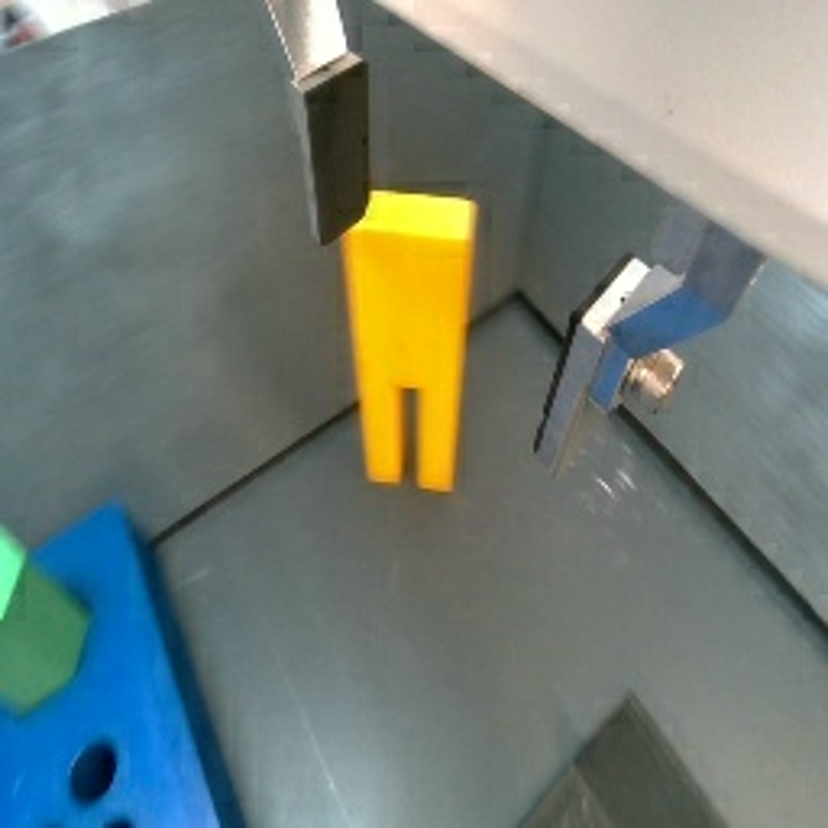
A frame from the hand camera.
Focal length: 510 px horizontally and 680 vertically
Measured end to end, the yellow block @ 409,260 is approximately 15 centimeters.
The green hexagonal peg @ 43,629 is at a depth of 21 centimeters.
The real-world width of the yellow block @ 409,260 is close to 5 centimeters.
